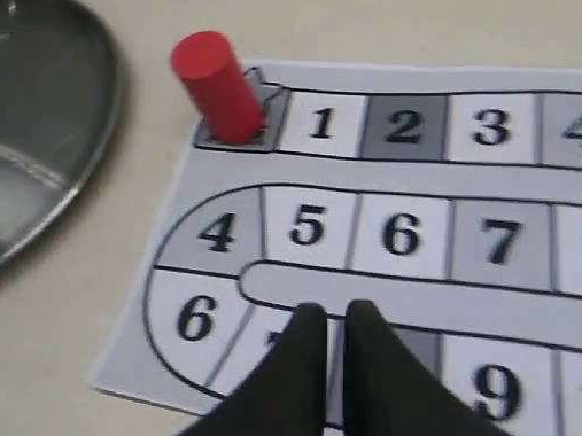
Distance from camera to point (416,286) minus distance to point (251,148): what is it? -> -6.5 cm
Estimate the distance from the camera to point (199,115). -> 34.9 cm
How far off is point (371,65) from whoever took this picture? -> 33.8 cm
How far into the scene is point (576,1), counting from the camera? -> 33.0 cm
